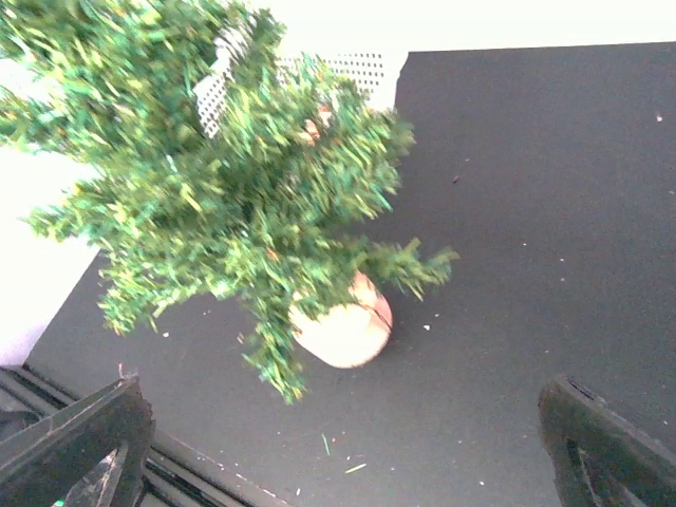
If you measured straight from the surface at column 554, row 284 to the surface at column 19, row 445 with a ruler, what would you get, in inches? 18.8 inches
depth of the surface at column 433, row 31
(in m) 0.675 metres
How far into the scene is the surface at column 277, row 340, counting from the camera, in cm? 24.1 centimetres
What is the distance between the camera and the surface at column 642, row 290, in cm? 41.2 centimetres
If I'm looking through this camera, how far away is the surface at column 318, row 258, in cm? 24.3 centimetres
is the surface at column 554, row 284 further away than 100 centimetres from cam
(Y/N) N
